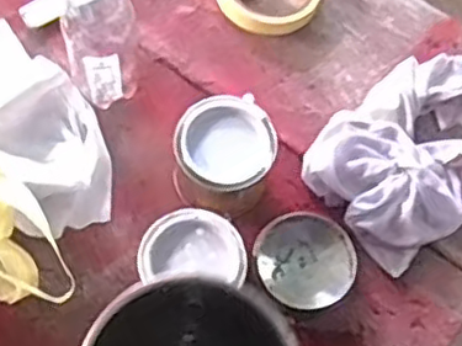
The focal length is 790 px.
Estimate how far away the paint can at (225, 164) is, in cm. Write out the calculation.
Edges: (231, 95), (231, 218)
Physical size ≈ 9.5 cm
Apparent size = 218 - 95 = 123 px
Distance from the camera = focal length * physical size / apparent size = 790 * 9.5 / 123 = 61.0 cm
